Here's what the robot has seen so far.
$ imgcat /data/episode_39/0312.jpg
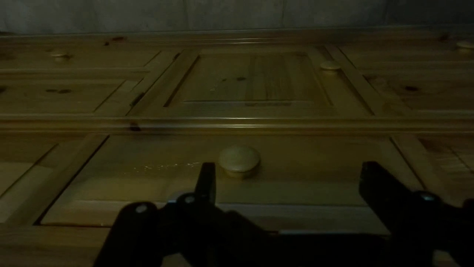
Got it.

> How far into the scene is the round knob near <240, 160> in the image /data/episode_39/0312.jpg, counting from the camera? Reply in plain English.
It's 11.6in away.
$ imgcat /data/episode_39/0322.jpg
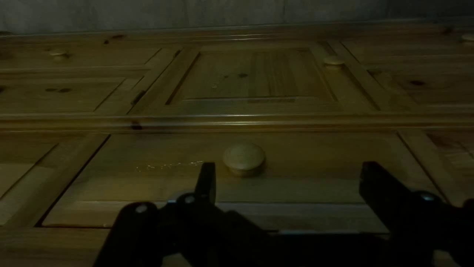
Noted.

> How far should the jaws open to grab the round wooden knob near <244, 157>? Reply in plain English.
Looks like 1.8in.
